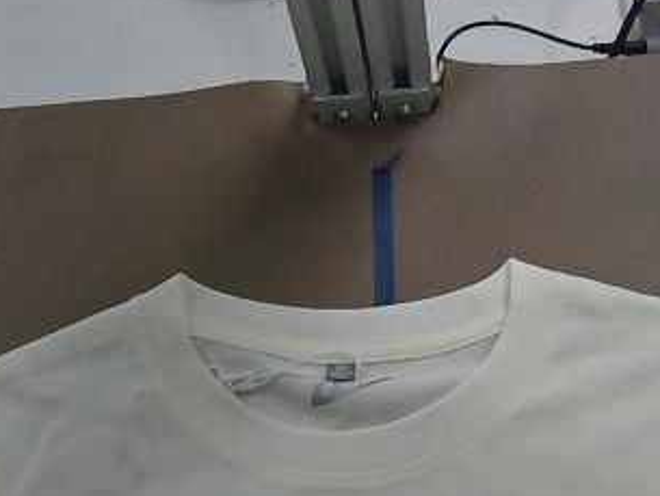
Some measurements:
Which is farther away in this picture, pixel x=481, y=406 or pixel x=68, y=163?
pixel x=68, y=163
